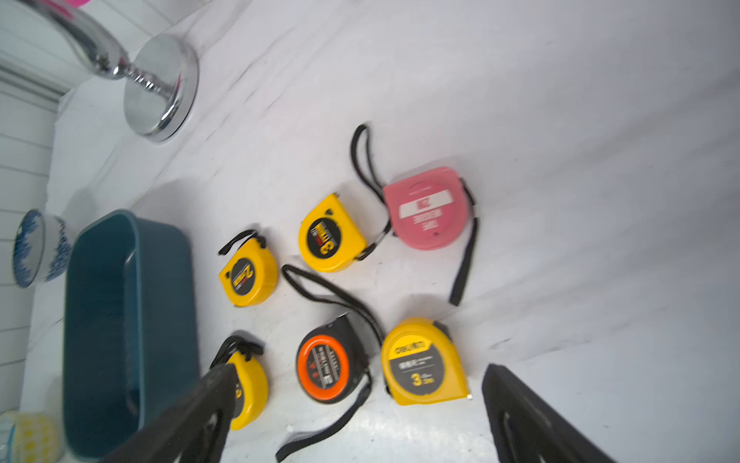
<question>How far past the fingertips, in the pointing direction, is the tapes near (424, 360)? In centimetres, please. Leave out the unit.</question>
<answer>6.5</answer>
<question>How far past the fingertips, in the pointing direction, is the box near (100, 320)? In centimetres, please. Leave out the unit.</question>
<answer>19.4</answer>
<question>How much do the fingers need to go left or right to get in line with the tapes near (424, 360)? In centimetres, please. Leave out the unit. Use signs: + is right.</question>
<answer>4.5</answer>
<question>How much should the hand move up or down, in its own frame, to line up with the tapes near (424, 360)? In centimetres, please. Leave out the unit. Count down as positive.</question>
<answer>7.1</answer>
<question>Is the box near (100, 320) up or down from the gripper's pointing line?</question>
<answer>down</answer>
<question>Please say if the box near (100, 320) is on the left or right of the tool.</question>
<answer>left</answer>
